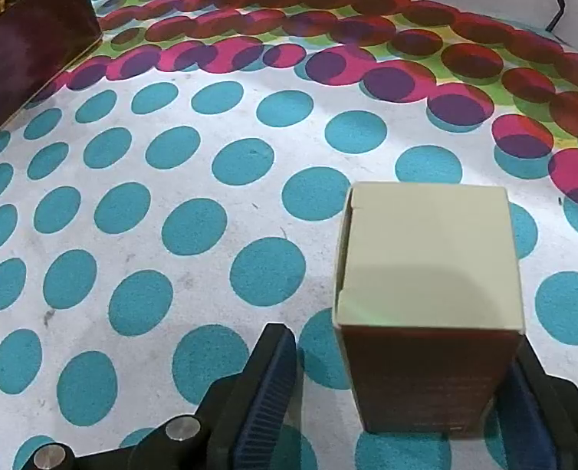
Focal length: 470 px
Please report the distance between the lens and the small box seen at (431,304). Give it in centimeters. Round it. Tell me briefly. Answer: Approximately 7cm.
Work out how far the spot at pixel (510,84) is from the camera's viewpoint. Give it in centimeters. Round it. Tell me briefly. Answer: Close to 19cm.
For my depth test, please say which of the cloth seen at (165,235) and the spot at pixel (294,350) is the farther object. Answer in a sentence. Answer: That's the cloth seen at (165,235).
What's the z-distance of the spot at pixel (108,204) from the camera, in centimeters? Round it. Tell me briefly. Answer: 18cm from the camera.
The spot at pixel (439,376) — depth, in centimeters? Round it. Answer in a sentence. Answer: Its depth is about 8cm.
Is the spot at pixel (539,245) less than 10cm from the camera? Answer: no
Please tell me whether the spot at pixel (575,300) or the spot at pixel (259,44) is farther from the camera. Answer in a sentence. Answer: The spot at pixel (259,44) is further away.
